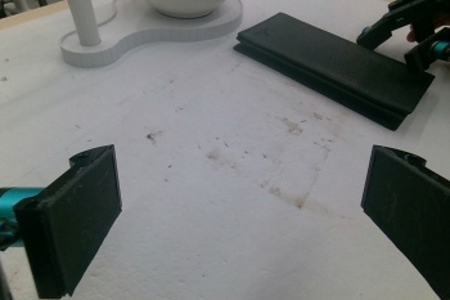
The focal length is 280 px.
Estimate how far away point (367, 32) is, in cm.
32.2
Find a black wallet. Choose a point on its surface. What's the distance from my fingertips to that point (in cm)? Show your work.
Where the fingertips would meet: pixel (239, 173), depth ≈ 11.4 cm
Black wallet: pixel (367, 80), depth ≈ 26.1 cm
Ahead = object depth − fingertip depth = 26.1 − 11.4 = 14.7 cm
Right of the fingertips ≈ 13.2 cm
Down from the fingertips ≈ -7.7 cm
Straight-line distance = √(ahead² + right² + down²) = √(14.7² + 13.2² + (-7.7)²) = 21.2 cm
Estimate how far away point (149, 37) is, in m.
0.310
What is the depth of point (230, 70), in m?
0.288
